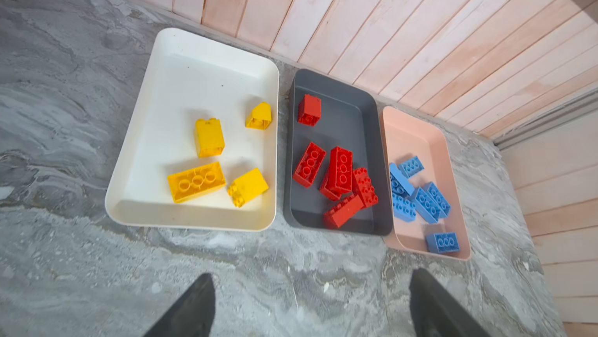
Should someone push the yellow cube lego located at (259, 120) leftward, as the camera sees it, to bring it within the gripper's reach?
no
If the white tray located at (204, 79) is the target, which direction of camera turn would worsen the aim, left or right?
right
